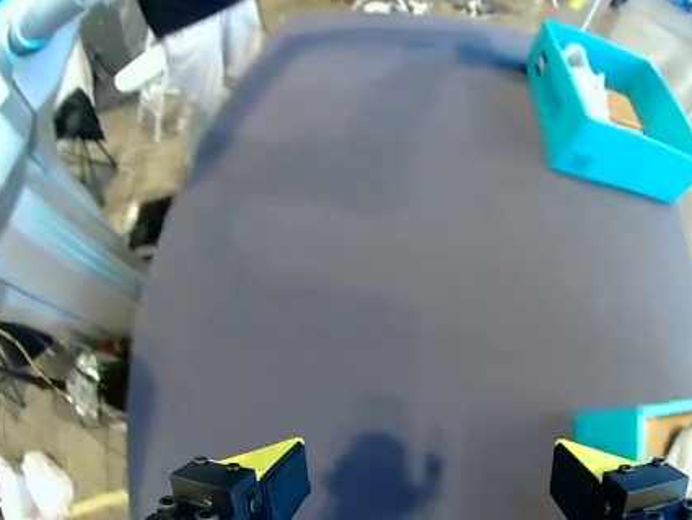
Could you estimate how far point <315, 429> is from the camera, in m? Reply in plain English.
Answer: Point <315, 429> is at a depth of 0.377 m.
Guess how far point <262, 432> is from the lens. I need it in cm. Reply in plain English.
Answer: Point <262, 432> sits 38.2 cm from the camera.
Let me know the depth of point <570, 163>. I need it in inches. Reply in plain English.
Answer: The z-distance from the camera to point <570, 163> is 18.7 in.
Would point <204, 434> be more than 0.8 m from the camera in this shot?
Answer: No
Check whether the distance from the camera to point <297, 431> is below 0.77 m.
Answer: Yes
